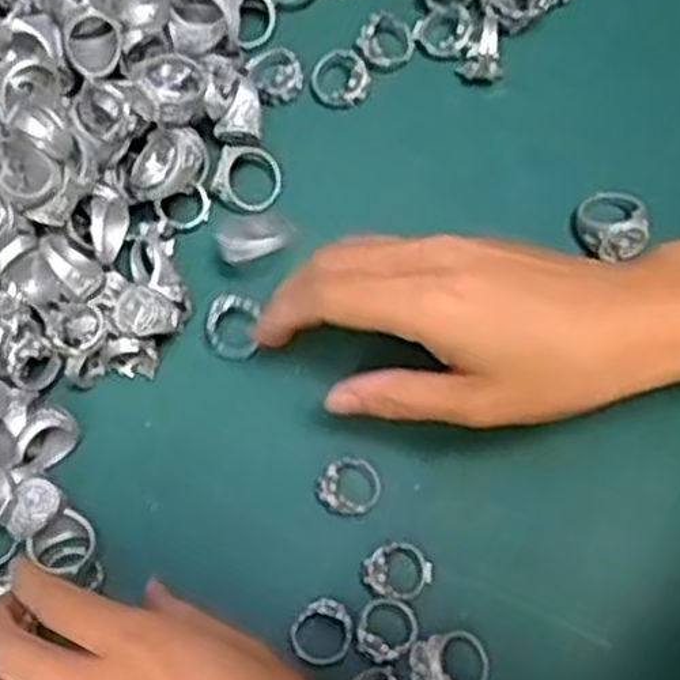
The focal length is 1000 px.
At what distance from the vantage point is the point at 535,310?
33.8 cm

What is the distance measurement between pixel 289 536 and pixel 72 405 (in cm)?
10.3

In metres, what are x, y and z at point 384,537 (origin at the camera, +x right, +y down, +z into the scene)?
(0.017, 0.077, 0.384)

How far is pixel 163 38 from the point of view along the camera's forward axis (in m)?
0.419

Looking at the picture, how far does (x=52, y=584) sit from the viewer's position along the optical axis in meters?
0.315

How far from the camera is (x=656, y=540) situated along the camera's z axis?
1.275ft

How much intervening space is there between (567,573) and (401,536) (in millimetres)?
64

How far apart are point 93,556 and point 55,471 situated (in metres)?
0.040

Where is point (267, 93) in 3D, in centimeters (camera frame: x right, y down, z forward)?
(-3.3, -10.4, 44.7)

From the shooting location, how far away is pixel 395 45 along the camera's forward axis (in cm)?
45.9

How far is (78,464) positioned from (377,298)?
14.2 centimetres

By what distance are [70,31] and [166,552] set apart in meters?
0.207

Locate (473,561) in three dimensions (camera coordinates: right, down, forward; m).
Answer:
(0.051, 0.086, 0.385)

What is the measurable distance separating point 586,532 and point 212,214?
20.0cm

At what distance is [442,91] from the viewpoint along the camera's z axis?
459 mm

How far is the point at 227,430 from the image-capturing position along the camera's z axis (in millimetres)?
403

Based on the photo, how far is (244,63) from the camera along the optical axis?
1.498 feet

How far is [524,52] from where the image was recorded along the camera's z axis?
463 mm
